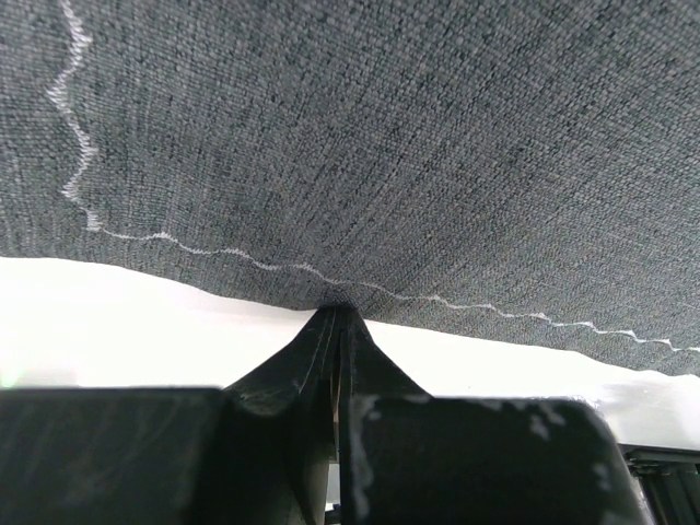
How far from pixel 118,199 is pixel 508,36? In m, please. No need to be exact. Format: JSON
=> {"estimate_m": 0.09}
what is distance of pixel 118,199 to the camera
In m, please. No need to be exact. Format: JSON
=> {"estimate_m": 0.09}
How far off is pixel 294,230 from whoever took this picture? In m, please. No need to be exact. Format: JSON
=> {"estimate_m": 0.11}
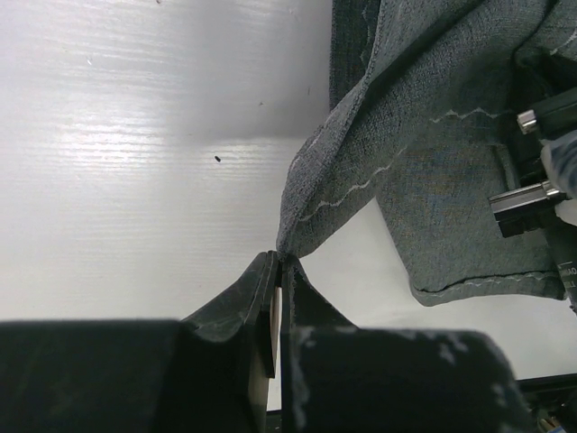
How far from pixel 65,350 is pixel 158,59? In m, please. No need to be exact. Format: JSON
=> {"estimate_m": 0.18}
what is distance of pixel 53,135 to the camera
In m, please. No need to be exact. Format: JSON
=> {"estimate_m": 0.19}
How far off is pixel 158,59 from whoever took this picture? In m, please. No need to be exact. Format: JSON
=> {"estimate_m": 0.18}
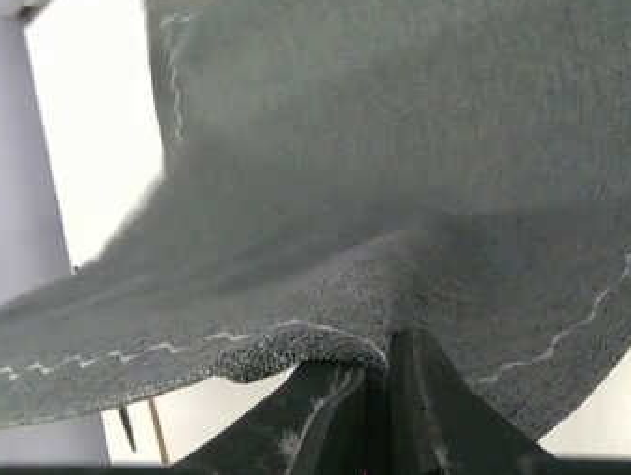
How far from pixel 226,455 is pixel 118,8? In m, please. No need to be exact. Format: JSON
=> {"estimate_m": 0.64}
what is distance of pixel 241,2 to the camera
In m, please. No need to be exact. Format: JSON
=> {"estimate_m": 0.51}
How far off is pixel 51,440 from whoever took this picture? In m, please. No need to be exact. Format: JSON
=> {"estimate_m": 0.82}
